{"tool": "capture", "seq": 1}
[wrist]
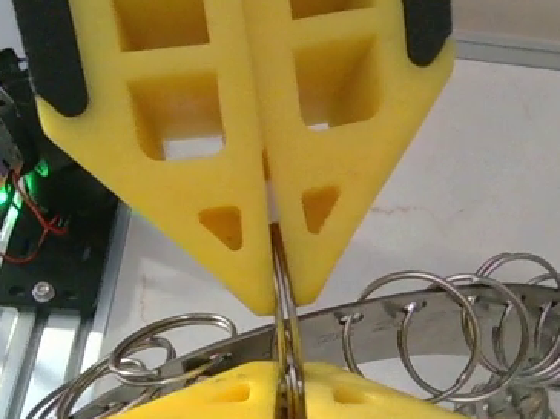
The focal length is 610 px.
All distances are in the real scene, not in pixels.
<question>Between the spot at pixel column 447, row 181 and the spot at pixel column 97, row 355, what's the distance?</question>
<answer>0.311 m</answer>
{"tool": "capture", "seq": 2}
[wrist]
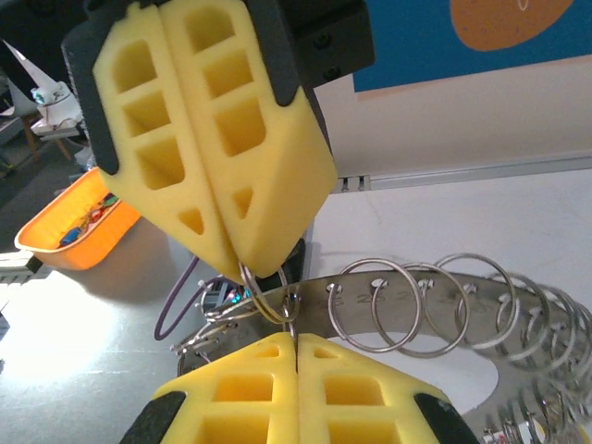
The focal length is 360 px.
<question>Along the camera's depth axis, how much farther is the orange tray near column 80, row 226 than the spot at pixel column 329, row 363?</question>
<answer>0.635 m</answer>
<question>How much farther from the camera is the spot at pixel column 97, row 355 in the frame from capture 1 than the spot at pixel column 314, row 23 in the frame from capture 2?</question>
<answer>0.280 m</answer>
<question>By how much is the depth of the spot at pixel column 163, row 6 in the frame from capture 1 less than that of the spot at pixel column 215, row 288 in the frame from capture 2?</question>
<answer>0.456 m</answer>
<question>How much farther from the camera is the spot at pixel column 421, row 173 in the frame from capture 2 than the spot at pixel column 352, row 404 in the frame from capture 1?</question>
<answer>0.563 m</answer>
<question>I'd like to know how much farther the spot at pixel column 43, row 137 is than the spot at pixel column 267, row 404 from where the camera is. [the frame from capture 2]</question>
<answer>1.084 m</answer>
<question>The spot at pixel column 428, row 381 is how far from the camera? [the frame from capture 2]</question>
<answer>0.370 m</answer>
